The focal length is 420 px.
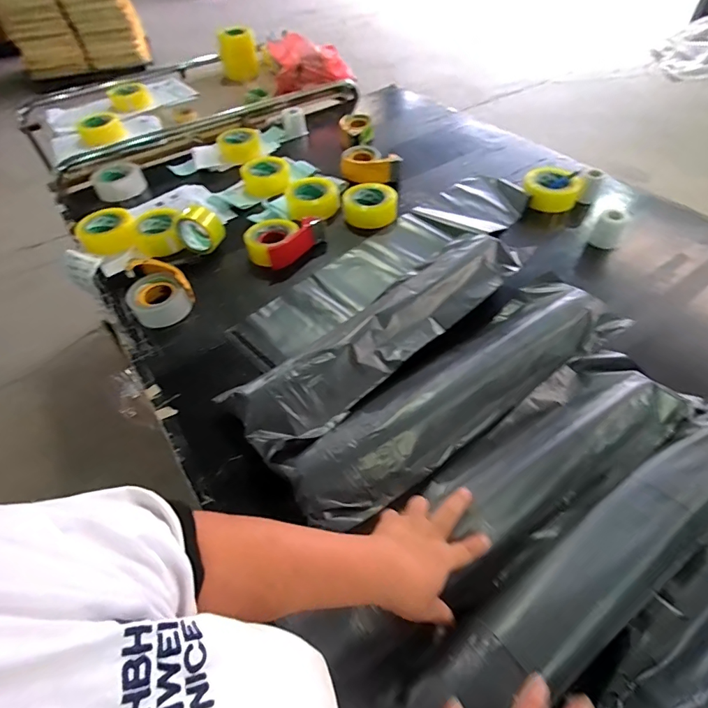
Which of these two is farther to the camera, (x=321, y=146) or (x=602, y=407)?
(x=321, y=146)

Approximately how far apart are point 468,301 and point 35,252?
205.4 cm

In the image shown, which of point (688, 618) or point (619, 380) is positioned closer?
point (688, 618)

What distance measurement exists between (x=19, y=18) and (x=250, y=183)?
5.441 ft

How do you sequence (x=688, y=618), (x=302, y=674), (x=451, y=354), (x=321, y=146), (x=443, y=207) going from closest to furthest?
(x=302, y=674), (x=688, y=618), (x=451, y=354), (x=443, y=207), (x=321, y=146)

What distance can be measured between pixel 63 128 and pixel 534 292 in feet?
4.37

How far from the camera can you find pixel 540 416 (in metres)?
0.62

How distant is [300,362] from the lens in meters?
0.67

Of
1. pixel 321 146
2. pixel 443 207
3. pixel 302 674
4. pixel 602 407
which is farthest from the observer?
pixel 321 146

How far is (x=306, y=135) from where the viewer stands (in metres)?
1.35

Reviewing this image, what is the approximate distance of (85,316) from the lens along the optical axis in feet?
6.61

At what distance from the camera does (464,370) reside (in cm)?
65.8

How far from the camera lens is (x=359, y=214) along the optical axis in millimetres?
1030

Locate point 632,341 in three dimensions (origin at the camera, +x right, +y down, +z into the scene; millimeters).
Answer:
(501, -22, 759)

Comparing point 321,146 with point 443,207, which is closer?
point 443,207

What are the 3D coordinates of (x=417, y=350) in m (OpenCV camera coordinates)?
(0.107, -0.006, 0.711)

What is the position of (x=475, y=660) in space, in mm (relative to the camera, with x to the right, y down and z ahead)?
(122, 308, 423)

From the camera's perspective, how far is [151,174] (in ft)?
3.86

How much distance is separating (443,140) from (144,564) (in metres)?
1.36

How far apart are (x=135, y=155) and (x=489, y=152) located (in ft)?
3.27

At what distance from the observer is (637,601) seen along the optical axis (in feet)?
1.53

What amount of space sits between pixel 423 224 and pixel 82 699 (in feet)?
3.39

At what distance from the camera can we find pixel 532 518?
0.53 m
